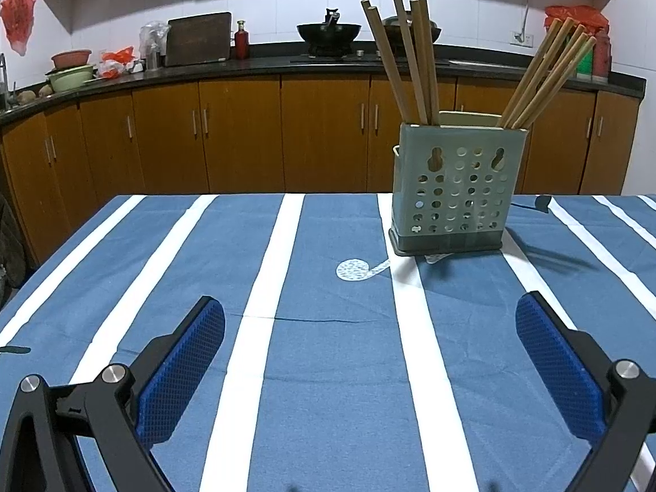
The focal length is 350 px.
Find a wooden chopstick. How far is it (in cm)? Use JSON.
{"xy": [379, 38], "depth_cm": 26.8}
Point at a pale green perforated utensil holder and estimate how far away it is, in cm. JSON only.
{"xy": [455, 172], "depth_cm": 35.0}
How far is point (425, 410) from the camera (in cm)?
20.6
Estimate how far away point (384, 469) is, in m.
0.164
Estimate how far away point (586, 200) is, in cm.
54.5
